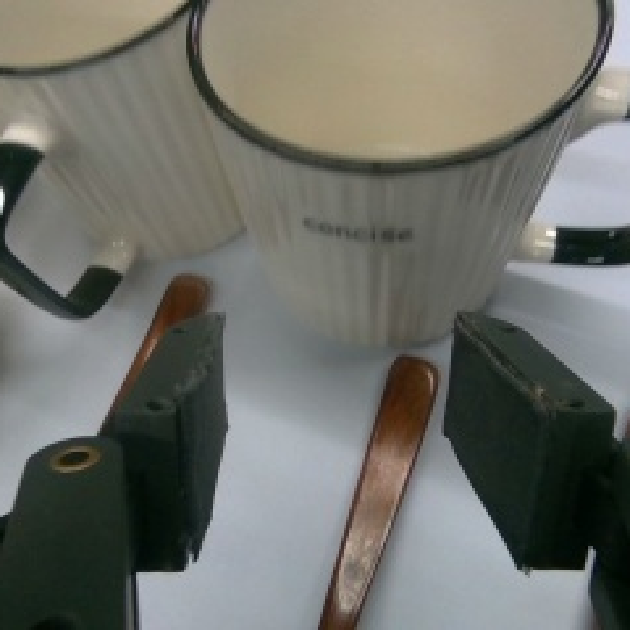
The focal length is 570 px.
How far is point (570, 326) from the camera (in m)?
0.19
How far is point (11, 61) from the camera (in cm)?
17.9
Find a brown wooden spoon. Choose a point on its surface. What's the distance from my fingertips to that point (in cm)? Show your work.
Where the fingertips would meet: at (330, 360), depth ≈ 11.2 cm
Brown wooden spoon: at (410, 379), depth ≈ 17.9 cm
Forward = object depth − fingertip depth = 17.9 − 11.2 = 6.7 cm
Right of the fingertips ≈ 3.1 cm
Down from the fingertips ≈ 1.1 cm
Total distance = √(forward² + right² + down²) = √(6.7² + 3.1² + 1.1²) = 7.5 cm
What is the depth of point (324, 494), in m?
0.17
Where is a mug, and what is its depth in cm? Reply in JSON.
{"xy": [400, 111], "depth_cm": 19.4}
